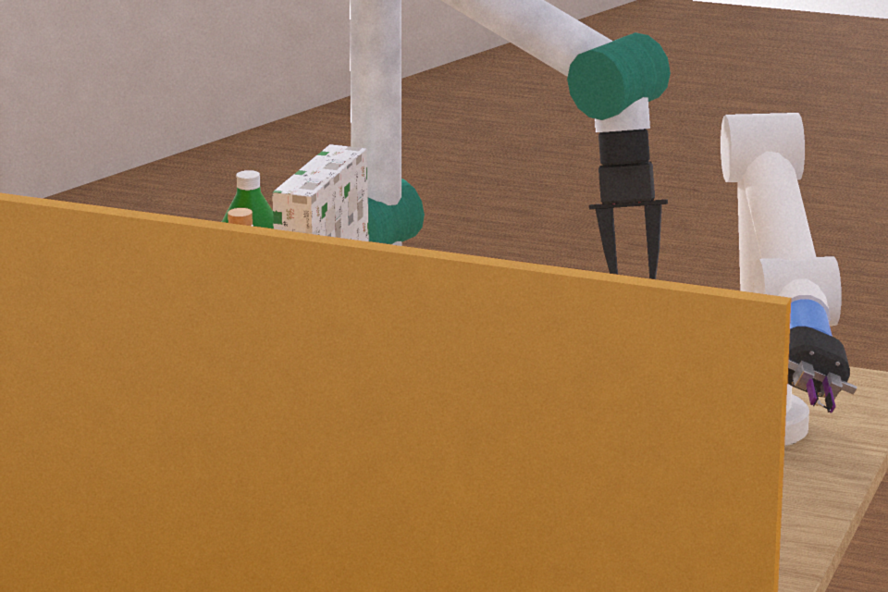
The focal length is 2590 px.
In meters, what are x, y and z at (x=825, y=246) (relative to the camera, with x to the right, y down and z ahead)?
(0.878, -0.114, 5.964)

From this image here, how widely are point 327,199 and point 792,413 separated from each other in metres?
0.65

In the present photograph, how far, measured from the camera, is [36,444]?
2975 millimetres

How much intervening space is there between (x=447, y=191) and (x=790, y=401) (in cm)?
305.8

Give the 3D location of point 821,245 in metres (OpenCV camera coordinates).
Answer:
(0.870, -0.116, 5.970)

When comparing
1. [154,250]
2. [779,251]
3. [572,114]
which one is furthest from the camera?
[572,114]

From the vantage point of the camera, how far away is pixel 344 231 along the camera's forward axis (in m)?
3.36

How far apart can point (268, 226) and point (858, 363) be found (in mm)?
2276

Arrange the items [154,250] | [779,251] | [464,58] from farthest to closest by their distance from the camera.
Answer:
[464,58] → [779,251] → [154,250]

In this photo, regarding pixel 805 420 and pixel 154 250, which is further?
pixel 805 420

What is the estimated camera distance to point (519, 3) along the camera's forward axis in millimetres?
3364

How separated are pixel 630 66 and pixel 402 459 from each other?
29.10 inches

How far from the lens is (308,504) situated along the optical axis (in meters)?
2.87

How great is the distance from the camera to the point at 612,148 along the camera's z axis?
130.96 inches

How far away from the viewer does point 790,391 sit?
130.75 inches

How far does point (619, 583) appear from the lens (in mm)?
2758

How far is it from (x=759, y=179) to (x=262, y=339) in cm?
76.4

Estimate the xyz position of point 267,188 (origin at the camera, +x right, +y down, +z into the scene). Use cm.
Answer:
(-43.2, -26.4, 636.1)

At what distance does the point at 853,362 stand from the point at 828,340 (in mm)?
2354

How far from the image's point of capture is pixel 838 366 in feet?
9.90

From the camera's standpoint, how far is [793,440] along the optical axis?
3.31 metres

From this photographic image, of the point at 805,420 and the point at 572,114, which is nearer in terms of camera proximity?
the point at 805,420
